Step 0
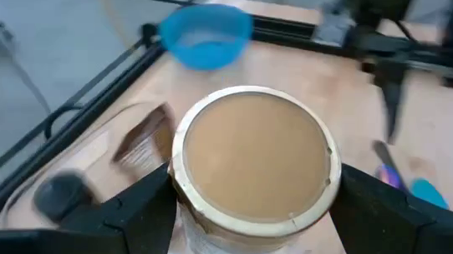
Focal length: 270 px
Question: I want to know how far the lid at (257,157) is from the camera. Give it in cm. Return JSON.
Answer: {"value_cm": 9.2}

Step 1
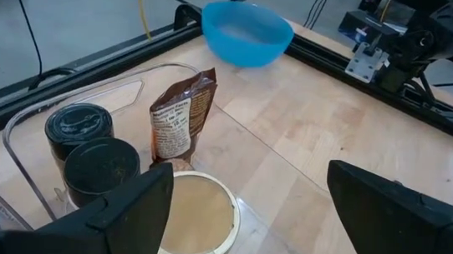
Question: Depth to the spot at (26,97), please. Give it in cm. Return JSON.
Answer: {"value_cm": 32.0}

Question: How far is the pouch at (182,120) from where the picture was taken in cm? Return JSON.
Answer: {"value_cm": 24.1}

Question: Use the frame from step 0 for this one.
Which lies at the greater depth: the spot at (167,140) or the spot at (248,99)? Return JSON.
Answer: {"value": "spot at (167,140)"}

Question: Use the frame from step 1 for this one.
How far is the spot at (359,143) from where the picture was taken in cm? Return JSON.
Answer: {"value_cm": 41.0}

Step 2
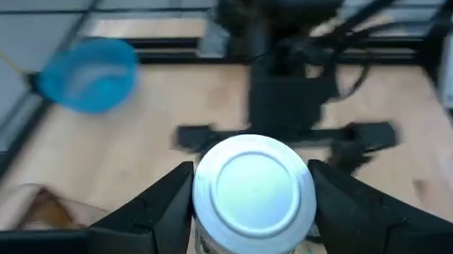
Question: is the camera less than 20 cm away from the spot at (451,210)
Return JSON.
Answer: {"value": false}

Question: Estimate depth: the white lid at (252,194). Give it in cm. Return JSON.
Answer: {"value_cm": 8.8}

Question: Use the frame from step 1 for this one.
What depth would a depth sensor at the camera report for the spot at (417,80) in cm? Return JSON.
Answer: {"value_cm": 53.0}

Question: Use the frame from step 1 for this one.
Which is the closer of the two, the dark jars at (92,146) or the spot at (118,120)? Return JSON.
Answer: {"value": "dark jars at (92,146)"}

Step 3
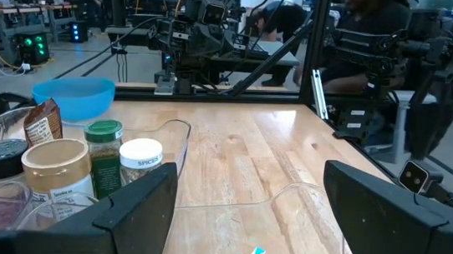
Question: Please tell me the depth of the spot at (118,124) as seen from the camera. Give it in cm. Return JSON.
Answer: {"value_cm": 33.9}

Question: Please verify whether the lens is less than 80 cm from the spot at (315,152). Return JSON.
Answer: {"value": true}

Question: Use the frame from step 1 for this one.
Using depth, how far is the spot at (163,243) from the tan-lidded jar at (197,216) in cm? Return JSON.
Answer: {"value_cm": 2.3}

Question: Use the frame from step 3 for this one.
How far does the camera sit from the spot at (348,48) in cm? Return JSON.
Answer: {"value_cm": 79.7}

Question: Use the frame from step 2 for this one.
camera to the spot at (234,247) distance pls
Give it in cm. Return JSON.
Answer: {"value_cm": 8.2}

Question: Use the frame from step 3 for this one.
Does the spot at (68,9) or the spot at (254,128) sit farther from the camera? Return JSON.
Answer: {"value": "spot at (68,9)"}

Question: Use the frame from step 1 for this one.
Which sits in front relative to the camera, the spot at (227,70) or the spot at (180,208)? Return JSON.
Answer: {"value": "spot at (180,208)"}

